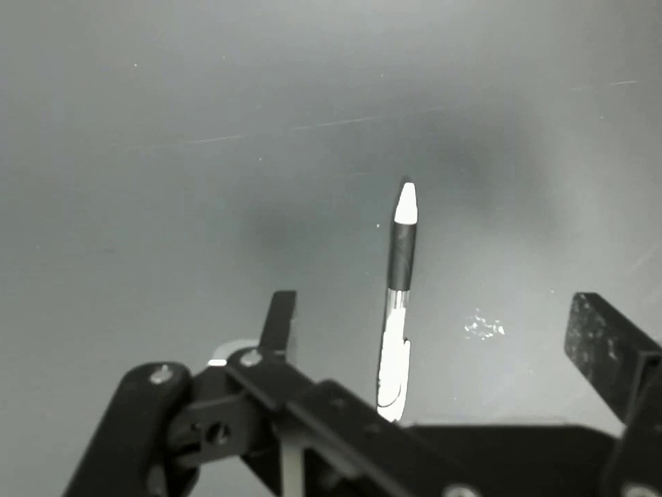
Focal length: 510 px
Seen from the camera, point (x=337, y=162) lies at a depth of 26 cm.
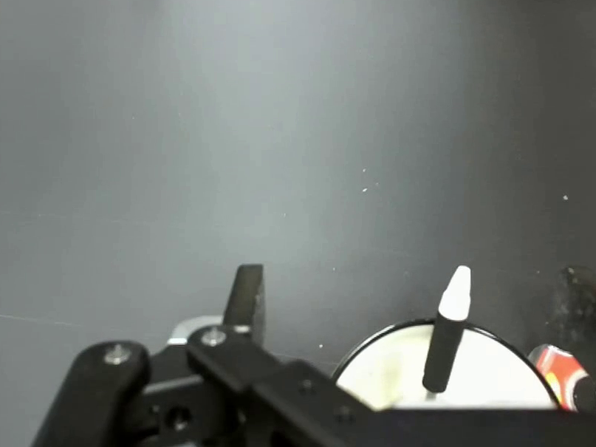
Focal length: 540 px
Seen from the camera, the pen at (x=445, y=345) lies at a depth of 20 cm.
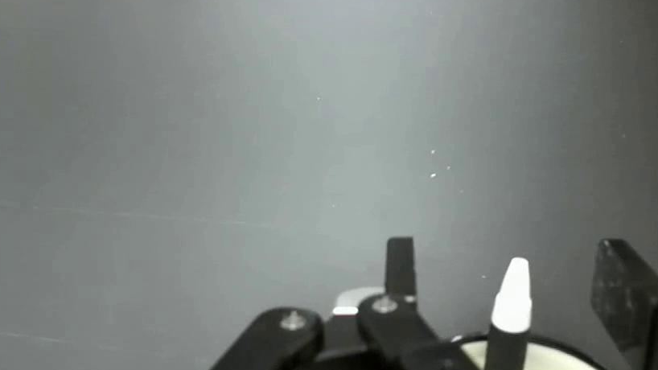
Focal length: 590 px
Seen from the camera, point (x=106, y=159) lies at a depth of 30 cm.
